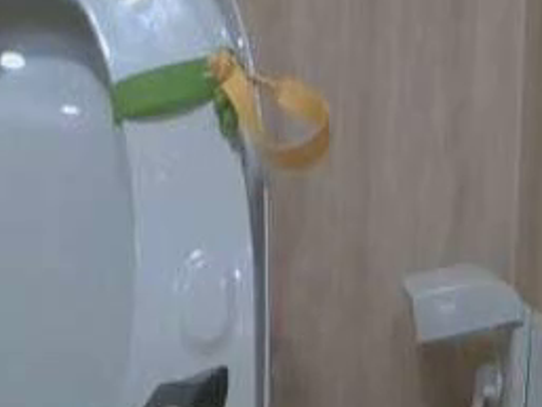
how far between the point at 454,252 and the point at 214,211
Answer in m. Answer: Around 0.421 metres, point to point.
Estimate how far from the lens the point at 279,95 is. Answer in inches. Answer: Estimated at 19.2 inches.
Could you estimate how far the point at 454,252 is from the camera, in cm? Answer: 80.0 centimetres or so.
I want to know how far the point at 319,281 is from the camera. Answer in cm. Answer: Roughly 80.3 centimetres.
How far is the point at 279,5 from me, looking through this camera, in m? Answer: Around 0.806 metres.
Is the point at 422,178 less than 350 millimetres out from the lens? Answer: No
